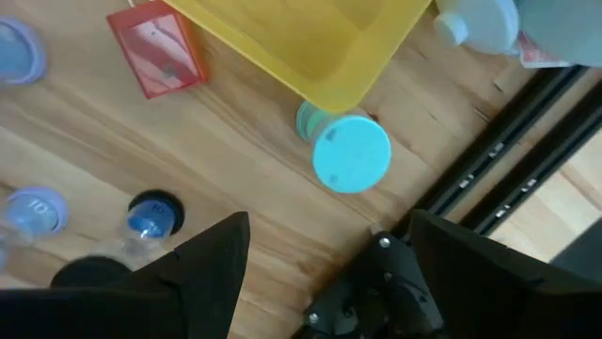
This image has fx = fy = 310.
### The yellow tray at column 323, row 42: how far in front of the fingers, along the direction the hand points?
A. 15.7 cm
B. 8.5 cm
A.

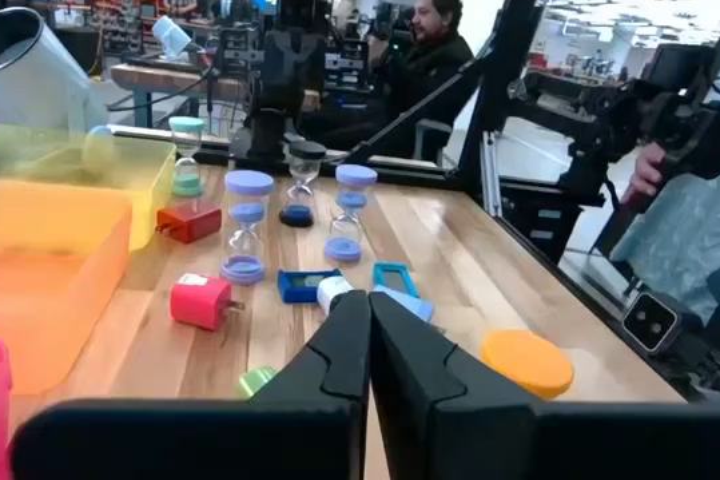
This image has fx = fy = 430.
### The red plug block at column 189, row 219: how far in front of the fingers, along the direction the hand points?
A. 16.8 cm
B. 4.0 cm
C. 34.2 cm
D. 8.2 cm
C.

